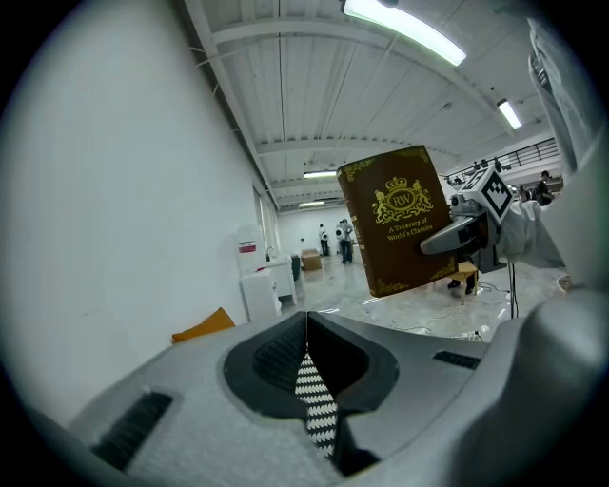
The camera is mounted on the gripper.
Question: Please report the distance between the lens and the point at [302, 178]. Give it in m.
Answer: Roughly 3.95 m from the viewpoint.

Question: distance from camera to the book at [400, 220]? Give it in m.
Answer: 0.18 m, roughly.

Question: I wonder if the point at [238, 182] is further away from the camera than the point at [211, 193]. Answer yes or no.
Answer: Yes.

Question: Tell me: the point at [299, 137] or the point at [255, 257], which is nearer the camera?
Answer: The point at [255, 257] is closer.

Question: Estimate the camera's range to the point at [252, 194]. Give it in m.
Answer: Estimated at 2.47 m.

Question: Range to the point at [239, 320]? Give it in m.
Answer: The camera is 1.11 m from the point at [239, 320].

